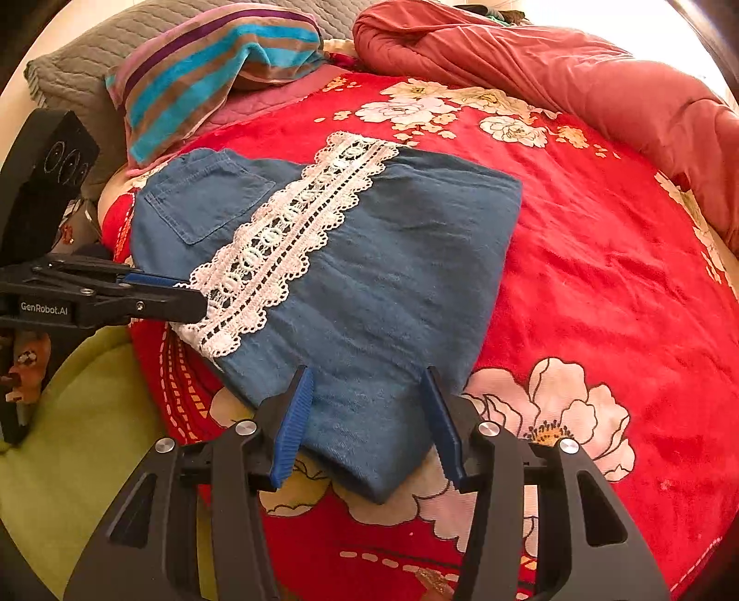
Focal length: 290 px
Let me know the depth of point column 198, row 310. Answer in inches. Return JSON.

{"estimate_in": 5.2}

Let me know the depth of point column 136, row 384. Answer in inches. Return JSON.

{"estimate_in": 6.6}

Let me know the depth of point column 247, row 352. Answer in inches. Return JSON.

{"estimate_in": 5.0}

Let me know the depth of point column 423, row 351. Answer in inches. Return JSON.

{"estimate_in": 4.8}

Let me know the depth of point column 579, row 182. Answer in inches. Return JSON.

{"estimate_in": 9.2}

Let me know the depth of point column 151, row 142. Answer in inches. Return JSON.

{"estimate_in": 15.9}

